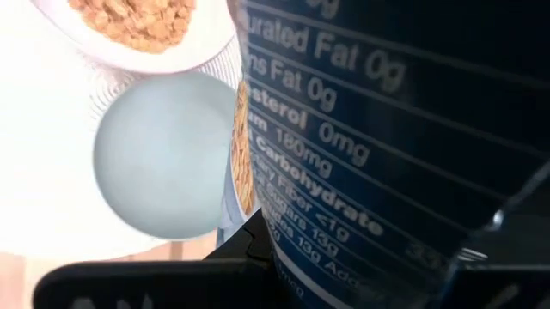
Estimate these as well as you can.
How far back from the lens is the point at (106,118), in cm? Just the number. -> 29.0
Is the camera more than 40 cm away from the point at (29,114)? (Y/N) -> N.
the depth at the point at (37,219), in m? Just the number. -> 0.269
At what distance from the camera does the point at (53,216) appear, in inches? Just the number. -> 10.9
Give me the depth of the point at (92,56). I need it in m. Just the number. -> 0.265
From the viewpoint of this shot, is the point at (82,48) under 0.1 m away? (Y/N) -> N.
